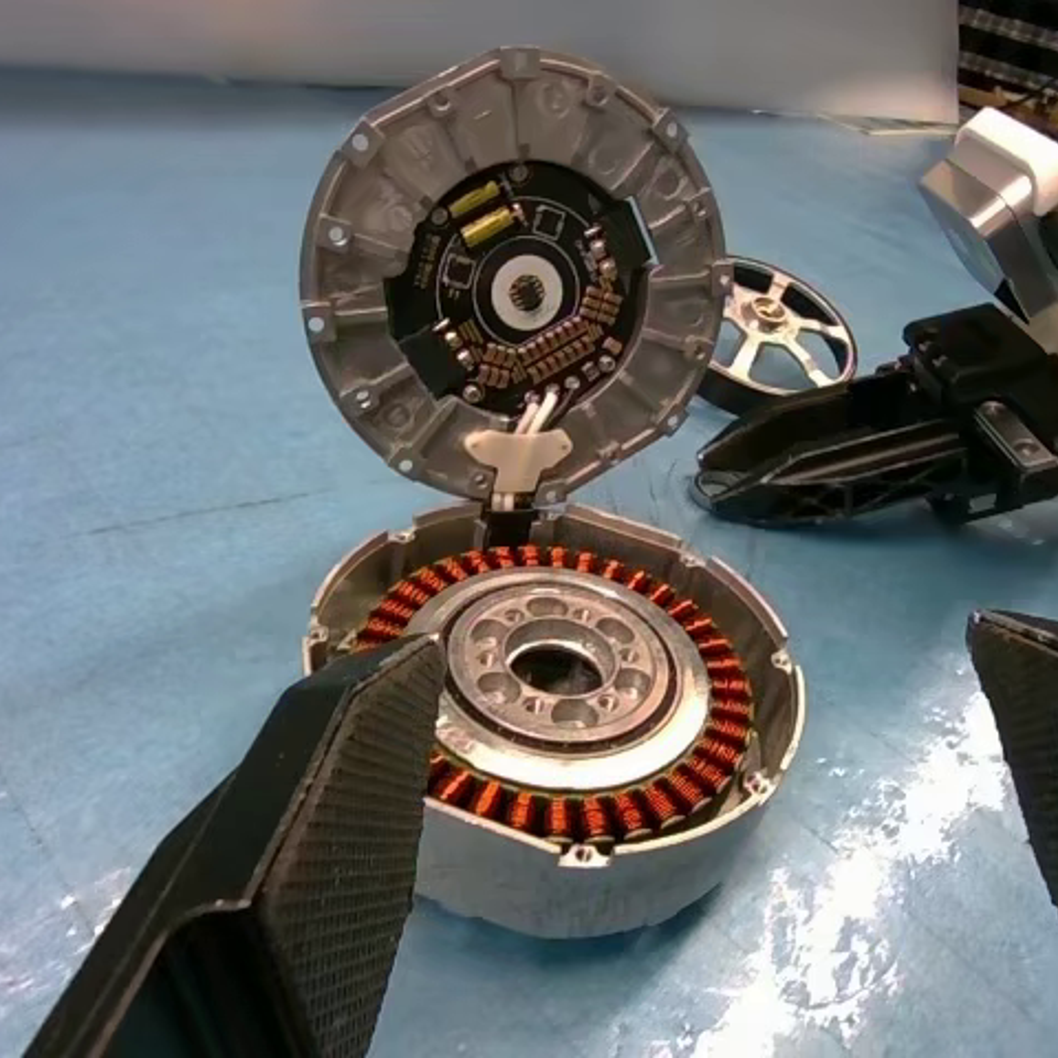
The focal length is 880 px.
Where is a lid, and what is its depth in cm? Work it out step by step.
Location: (514, 258)
Opposite edges: (321, 375), (706, 183)
Span in pixels = √((706 − 321)² + (375 − 183)²) = 430 px
Actual span ≈ 8.3 cm
Distance = focal length × actual span / span in pixels = 880 × 8.3 / 430 = 17.0 cm
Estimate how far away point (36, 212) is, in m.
0.308
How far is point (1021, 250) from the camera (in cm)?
22.7
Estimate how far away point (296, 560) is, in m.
0.202
